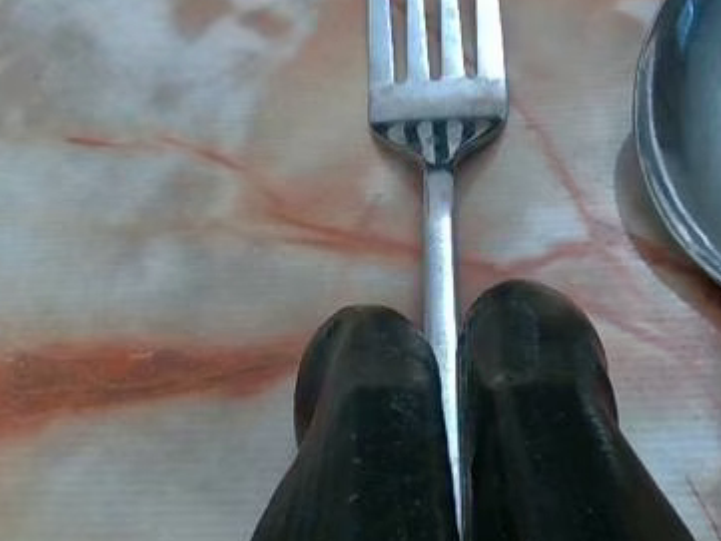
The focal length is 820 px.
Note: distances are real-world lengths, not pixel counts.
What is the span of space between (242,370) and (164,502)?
0.02 meters

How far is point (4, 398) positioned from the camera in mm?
126

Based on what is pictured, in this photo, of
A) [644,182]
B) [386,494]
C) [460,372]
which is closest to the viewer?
[386,494]

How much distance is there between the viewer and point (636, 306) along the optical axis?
116mm

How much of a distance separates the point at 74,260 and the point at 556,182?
80 mm

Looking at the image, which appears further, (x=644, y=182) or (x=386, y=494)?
(x=644, y=182)

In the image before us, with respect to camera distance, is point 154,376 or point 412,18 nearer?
point 154,376

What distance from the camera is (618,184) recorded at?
127mm

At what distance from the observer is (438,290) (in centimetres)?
12.0

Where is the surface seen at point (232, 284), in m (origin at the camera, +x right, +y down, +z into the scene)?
(-0.020, 0.002, 0.130)

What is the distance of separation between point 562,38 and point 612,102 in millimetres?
17

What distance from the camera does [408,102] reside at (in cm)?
13.8

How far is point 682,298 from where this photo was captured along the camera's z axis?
4.54 inches

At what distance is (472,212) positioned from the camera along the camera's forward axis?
12.9cm

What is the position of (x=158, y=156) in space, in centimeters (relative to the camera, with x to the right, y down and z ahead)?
(-3.6, -2.0, 14.6)

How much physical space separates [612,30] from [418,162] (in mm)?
44

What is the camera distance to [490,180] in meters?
0.13

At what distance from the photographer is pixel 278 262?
5.13 inches

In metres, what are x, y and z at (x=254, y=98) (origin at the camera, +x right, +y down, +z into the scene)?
(-0.019, -0.031, 0.150)

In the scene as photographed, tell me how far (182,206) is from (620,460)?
92 mm

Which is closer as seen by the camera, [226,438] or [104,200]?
[226,438]

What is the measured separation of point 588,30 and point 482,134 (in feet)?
0.10

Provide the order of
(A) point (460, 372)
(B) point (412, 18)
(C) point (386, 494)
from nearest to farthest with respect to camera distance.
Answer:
(C) point (386, 494) < (A) point (460, 372) < (B) point (412, 18)
